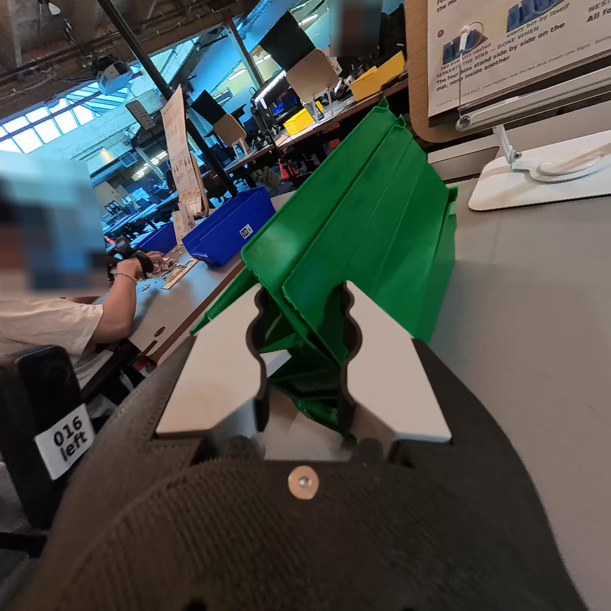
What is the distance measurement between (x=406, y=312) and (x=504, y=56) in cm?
33.4

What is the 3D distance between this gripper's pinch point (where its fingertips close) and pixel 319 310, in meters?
0.025

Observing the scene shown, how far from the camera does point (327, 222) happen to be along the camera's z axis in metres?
0.155

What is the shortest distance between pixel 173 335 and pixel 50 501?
513 millimetres

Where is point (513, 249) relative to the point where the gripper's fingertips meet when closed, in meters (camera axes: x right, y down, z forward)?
(0.266, -0.058, 0.176)

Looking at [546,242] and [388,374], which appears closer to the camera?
[388,374]

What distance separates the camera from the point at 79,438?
176mm

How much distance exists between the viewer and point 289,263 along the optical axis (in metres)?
0.134

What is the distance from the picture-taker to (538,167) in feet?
1.287

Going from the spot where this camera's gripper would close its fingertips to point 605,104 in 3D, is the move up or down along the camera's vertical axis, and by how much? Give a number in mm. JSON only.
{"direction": "up", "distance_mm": 327}

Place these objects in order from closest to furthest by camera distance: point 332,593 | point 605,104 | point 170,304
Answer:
point 332,593 < point 605,104 < point 170,304

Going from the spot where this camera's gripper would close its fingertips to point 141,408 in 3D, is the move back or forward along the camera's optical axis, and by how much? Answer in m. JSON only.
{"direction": "back", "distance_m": 0.085}

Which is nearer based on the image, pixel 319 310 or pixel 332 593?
pixel 332 593

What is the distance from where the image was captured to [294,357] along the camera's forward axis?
152 mm

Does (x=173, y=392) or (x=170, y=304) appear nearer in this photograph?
(x=173, y=392)

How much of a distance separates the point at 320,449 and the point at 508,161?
20.54 inches

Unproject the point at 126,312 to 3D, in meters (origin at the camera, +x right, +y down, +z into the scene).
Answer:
(-0.530, 0.019, 0.758)

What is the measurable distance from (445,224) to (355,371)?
0.241 metres

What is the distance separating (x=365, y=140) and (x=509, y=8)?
0.246 m

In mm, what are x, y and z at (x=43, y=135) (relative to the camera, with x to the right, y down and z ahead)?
(-4823, -3129, 4724)

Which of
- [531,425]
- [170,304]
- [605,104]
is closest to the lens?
[531,425]

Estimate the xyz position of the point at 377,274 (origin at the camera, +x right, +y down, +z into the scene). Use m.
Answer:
(0.048, -0.020, 0.170)

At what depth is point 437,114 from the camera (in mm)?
343

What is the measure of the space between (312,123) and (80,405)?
2416 millimetres

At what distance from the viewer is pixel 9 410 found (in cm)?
14.9

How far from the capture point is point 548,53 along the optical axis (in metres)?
0.261

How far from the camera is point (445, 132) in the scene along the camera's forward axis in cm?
35.2
